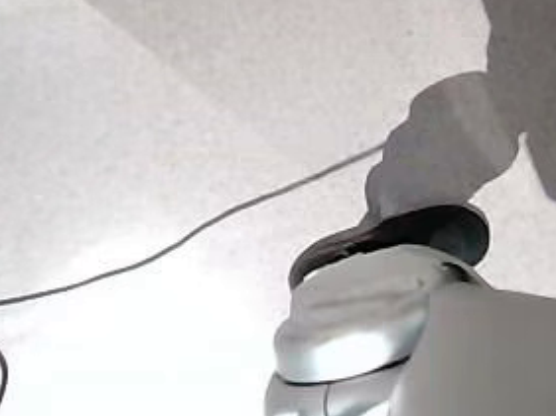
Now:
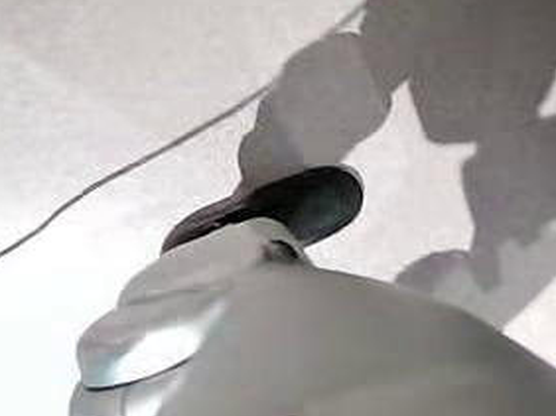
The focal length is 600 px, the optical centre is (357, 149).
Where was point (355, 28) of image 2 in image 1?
[483, 67]
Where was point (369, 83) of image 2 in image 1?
[497, 123]
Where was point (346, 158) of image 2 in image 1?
[472, 198]
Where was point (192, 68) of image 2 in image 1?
[328, 96]
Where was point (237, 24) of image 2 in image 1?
[373, 56]
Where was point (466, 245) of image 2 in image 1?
out of view
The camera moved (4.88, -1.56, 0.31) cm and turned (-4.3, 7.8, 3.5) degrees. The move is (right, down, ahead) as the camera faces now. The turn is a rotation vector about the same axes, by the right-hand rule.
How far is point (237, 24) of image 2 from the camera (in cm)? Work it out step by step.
Match in image 1: (373, 56)
Lens distortion: small
Without the rotation = (373, 56) rotated by (4.3, -7.8, -3.5) degrees = (283, 10)
Shift in x = 283 - 237 = 46 px
Pixels from centre = 283 - 357 = -74 px
Depth = (focal length * move right - pixels from centre * move ahead) / shift = (600 * 4.88 - (-74) * 0.31) / 46 = (2928 - (-22.94)) / 46 = 2950.94 / 46 = 64.2 cm
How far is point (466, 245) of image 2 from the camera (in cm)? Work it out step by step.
Match in image 1: out of view, so can't triangulate
Depth by eye ≈ 66.5 cm
